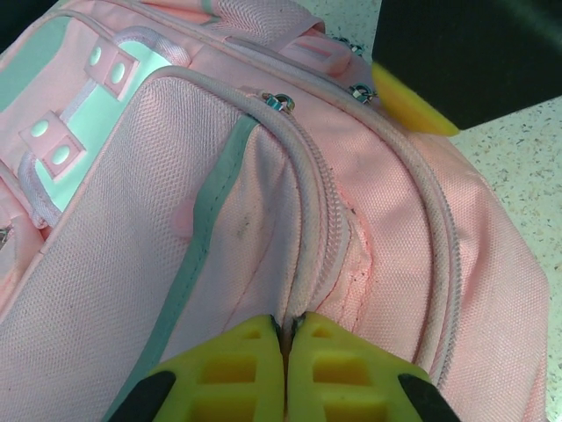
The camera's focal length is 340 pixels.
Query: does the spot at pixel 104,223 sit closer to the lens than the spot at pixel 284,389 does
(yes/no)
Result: no
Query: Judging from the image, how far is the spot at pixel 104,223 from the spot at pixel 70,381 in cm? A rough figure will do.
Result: Estimated: 7 centimetres.
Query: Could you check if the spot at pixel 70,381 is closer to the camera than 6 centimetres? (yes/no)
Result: no
